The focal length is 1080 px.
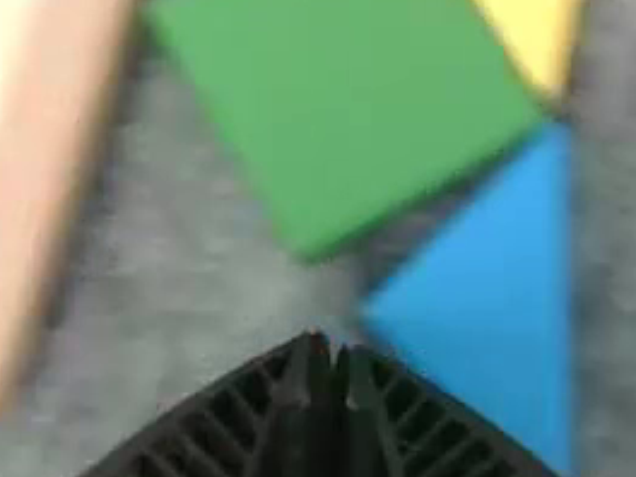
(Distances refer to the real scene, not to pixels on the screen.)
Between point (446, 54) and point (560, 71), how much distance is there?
17mm

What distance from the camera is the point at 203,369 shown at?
13.7cm

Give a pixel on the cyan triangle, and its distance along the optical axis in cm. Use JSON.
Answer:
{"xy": [487, 307], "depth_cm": 12.9}

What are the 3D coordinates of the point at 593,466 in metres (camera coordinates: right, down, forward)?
(0.035, 0.029, 0.135)

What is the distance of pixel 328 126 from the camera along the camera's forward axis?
0.427 ft

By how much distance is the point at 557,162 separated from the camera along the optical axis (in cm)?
13.0

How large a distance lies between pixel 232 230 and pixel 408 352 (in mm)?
28

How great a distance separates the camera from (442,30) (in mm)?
131

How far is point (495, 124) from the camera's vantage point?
130 mm

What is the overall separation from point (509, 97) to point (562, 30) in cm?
1.2

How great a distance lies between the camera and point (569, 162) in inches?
5.41

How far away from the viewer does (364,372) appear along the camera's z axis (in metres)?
0.12

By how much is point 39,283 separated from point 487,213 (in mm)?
54

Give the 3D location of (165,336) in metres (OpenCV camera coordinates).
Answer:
(-0.019, 0.012, 0.138)

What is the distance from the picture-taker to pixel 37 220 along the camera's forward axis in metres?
0.13
